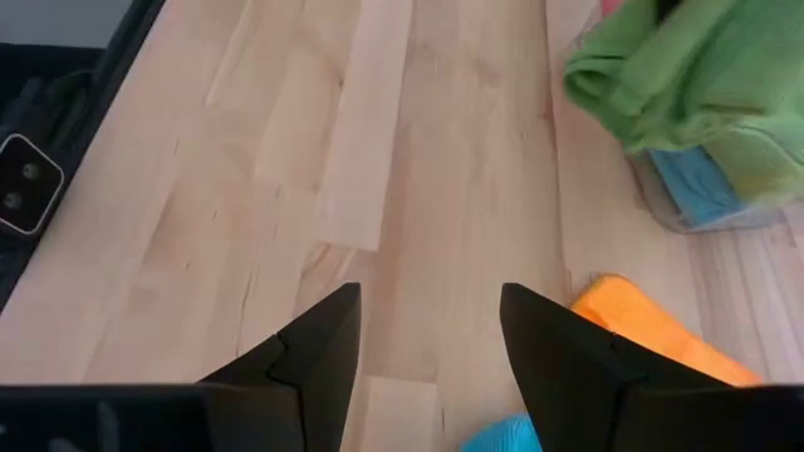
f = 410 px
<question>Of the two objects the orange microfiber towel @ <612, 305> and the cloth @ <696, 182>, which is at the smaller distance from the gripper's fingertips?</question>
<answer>orange microfiber towel</answer>
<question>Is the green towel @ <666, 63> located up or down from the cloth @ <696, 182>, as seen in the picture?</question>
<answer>up</answer>
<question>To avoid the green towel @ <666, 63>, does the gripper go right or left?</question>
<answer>left</answer>
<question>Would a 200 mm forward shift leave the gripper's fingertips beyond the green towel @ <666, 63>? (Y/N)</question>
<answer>Y</answer>
